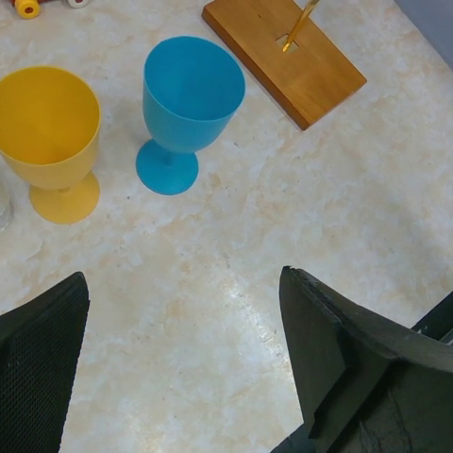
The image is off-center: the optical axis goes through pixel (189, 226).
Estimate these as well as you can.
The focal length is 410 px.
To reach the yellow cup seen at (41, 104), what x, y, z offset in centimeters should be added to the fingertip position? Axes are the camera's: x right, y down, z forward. -12.2, -12.1, 18.9
